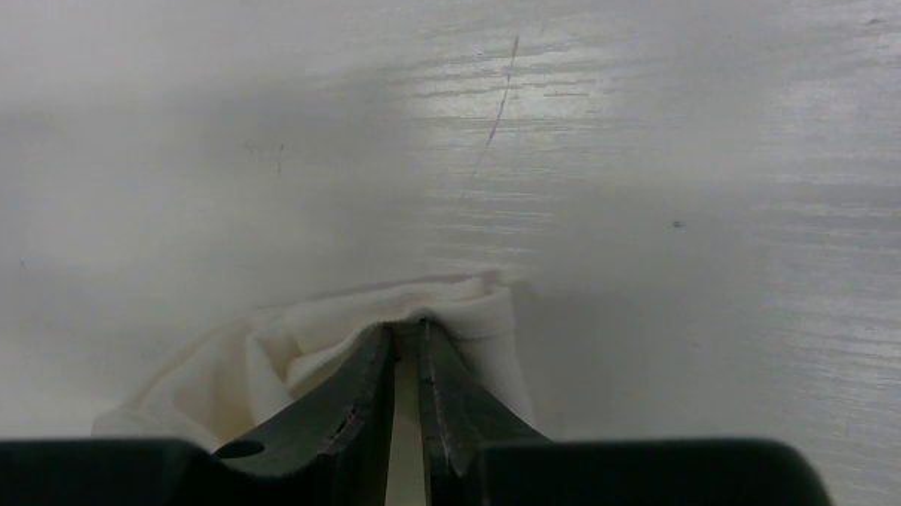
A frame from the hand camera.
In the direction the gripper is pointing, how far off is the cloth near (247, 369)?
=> Approx. 0.6 cm.
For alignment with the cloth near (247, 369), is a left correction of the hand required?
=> Yes.
